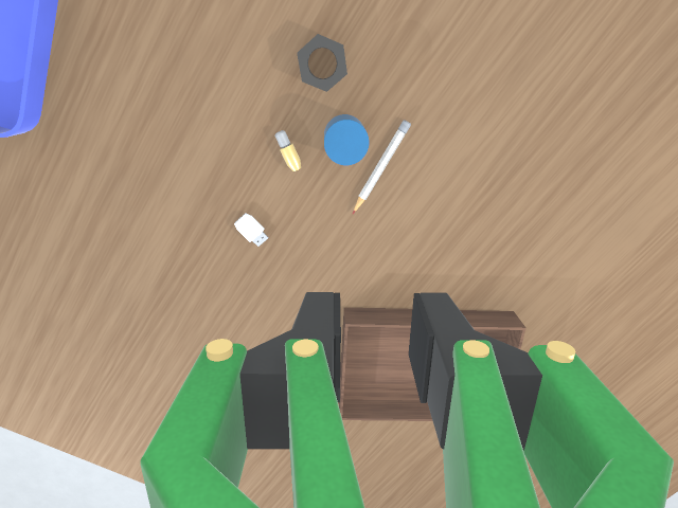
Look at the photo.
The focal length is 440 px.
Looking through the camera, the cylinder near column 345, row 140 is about 0.37 meters away.
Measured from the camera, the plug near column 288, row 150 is 0.39 meters away.
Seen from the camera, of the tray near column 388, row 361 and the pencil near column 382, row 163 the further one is the tray.
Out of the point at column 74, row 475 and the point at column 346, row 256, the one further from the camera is the point at column 74, row 475.
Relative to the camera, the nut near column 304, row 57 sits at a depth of 0.36 meters.
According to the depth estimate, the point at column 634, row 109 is 0.40 meters from the camera.
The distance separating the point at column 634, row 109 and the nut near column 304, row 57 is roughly 0.30 meters.
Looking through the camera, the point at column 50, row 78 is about 0.37 meters away.
